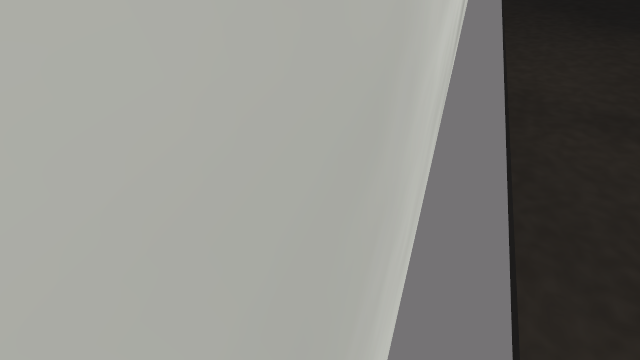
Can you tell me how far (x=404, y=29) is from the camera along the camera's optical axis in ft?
0.682

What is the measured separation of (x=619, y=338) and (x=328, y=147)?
89.4 centimetres

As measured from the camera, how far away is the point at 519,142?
1.141 m

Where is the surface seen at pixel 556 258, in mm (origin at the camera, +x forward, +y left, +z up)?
(793, -611, -203)

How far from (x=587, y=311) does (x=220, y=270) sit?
928mm

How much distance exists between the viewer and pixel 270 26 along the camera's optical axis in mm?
66

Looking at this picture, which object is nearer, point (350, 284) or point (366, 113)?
point (366, 113)

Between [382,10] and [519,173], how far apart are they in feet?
3.569

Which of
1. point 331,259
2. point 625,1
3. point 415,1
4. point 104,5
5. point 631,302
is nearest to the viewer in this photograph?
point 104,5

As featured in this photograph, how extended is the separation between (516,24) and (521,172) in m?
1.499

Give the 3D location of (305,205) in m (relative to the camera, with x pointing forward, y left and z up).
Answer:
(0.101, 0.005, -0.008)

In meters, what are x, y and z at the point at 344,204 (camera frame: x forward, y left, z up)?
(0.145, -0.012, -0.012)

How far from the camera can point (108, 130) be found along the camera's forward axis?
0.038m

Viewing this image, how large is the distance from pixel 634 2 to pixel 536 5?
1.813 feet

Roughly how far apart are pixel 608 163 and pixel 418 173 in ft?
2.814

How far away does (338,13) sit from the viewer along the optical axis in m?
0.099

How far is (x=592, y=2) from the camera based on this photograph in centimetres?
211.3

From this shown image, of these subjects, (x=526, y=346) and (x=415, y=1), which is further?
(x=526, y=346)

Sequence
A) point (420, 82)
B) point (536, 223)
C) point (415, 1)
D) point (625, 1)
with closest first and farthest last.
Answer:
point (415, 1) < point (420, 82) < point (536, 223) < point (625, 1)

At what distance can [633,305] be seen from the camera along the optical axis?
690mm

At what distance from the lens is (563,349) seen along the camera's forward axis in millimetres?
644

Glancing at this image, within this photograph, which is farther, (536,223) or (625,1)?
(625,1)

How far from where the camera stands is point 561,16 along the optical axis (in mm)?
1995
